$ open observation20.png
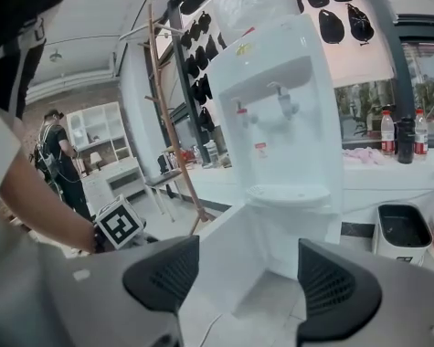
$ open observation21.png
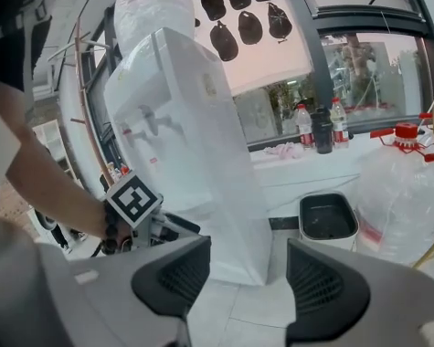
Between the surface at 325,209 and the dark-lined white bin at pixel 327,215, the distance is 4 centimetres.
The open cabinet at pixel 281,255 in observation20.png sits 48 centimetres from the camera.
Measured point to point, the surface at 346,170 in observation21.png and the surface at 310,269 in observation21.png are 59 centimetres apart.
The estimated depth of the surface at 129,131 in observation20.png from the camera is 274 centimetres.
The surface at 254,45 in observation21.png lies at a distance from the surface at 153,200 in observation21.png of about 95 centimetres.
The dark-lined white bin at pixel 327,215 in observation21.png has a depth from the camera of 44 centimetres.
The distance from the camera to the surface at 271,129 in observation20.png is 32 centimetres.
